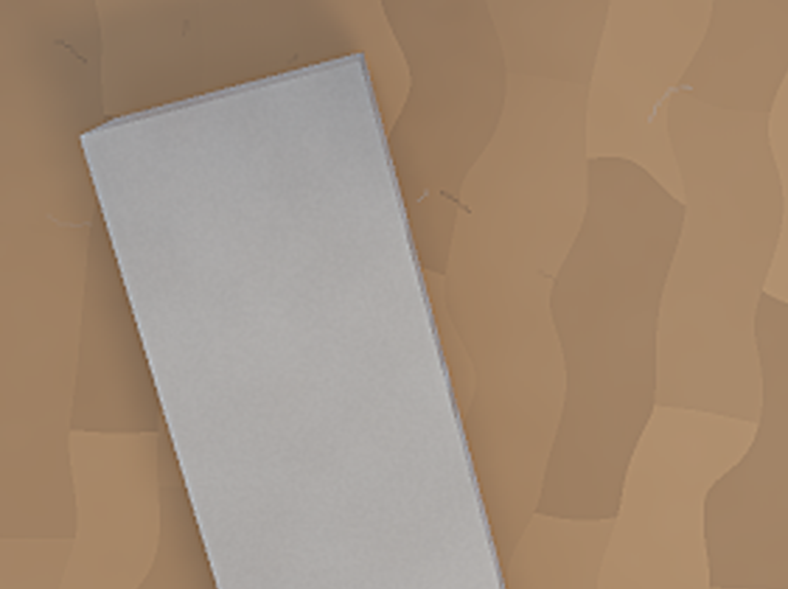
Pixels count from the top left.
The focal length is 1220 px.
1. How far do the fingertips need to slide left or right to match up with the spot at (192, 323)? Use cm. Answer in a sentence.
The sideways correction needed to align the end effector with the spot at (192, 323) is 1.6 centimeters left.
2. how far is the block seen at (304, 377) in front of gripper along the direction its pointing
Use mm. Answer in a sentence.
The block seen at (304, 377) lies ahead of the gripper tips, along the gripper axis, by 58 millimeters.
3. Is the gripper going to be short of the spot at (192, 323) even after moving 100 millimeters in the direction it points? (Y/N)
N
